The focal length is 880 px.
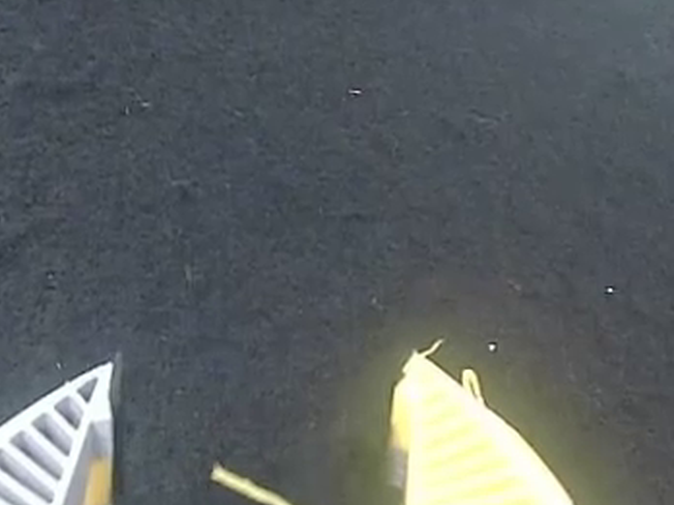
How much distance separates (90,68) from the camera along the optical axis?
0.25 metres

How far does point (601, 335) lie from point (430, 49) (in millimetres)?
109

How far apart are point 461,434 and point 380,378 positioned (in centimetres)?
9.9

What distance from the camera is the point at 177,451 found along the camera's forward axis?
0.20 metres

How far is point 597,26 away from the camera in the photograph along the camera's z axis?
33.1 centimetres

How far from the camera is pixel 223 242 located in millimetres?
231

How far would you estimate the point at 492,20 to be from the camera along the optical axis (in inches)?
12.47

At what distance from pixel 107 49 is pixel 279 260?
0.281 ft

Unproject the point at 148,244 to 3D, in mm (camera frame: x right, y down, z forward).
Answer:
(-48, -2, 223)

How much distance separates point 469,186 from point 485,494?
0.548 ft

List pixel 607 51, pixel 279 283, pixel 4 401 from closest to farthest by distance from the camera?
pixel 4 401 → pixel 279 283 → pixel 607 51

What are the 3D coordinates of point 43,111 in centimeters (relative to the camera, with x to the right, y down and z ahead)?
(-8.1, -3.9, 23.7)

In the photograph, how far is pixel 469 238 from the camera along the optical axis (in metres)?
0.26

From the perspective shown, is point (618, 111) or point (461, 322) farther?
point (618, 111)

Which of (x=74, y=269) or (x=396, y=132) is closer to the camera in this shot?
(x=74, y=269)

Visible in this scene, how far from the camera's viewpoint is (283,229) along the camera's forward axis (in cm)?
23.9

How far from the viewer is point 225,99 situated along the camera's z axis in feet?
0.85

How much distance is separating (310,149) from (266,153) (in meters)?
0.01

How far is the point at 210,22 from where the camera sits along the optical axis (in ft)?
0.91

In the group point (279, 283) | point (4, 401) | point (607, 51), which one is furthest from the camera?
point (607, 51)

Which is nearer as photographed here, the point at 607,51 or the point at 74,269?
the point at 74,269

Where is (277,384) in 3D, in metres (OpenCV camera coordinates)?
(-0.014, 0.032, 0.213)

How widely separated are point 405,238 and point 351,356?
4.3 centimetres
